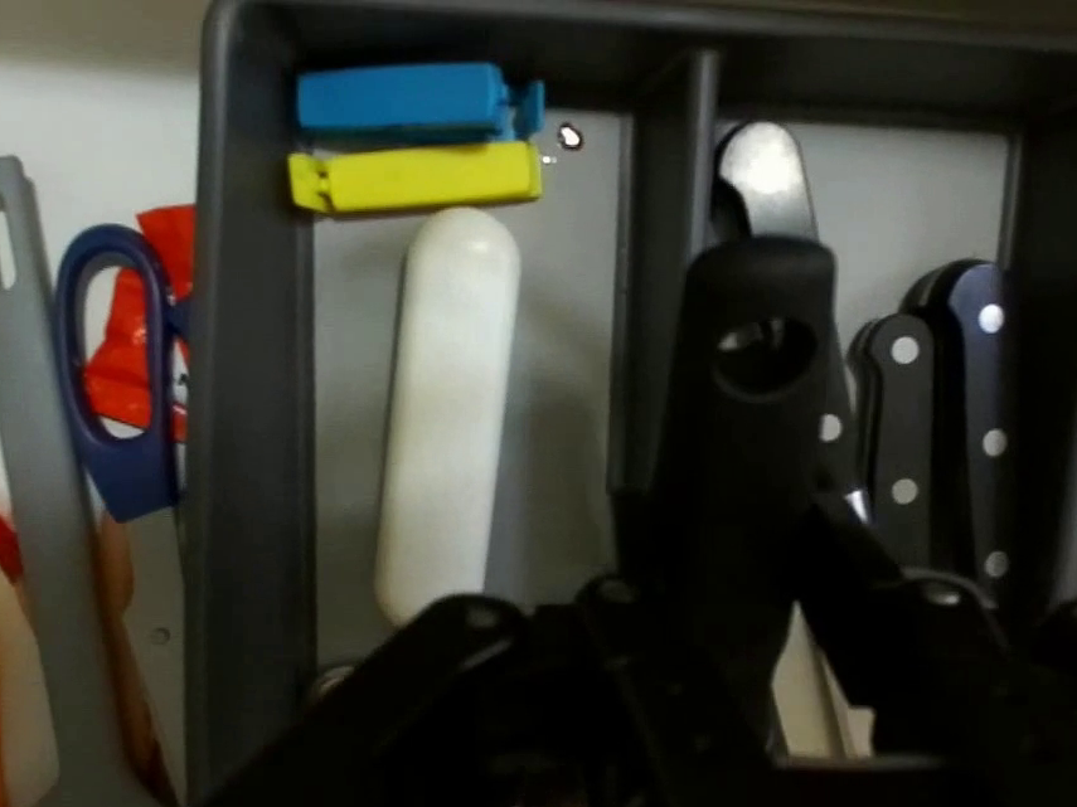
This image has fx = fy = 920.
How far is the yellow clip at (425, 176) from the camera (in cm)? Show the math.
Actual size ≈ 6.3 cm
Endpoints: (292, 185), (541, 170)
Apparent size = √((541 − 292)² + (185 − 170)²) = 249 px
Distance = focal length × actual size ÷ apparent size = 920 × 6.3 ÷ 249 = 23.3 cm
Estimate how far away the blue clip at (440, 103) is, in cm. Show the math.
Actual size ≈ 6.0 cm
Endpoints: (297, 107), (543, 101)
Apparent size = √((543 − 297)² + (107 − 101)²) = 246 px
Distance = focal length × actual size ÷ apparent size = 920 × 6.0 ÷ 246 = 22.4 cm
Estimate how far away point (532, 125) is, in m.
0.23
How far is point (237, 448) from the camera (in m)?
0.22
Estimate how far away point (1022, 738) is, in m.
0.09
